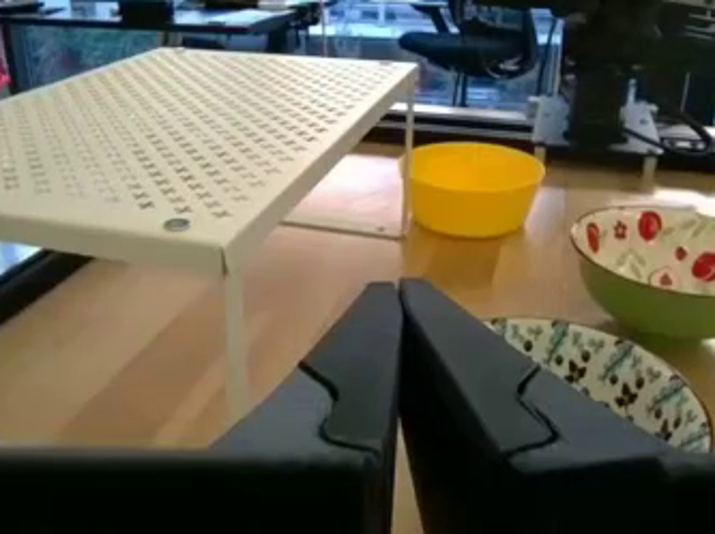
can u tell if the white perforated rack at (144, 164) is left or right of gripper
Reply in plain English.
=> I'm going with left.
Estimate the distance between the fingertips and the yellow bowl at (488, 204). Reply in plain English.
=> Looks like 442 millimeters.
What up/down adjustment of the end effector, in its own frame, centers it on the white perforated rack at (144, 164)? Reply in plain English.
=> Go 37 millimeters down.
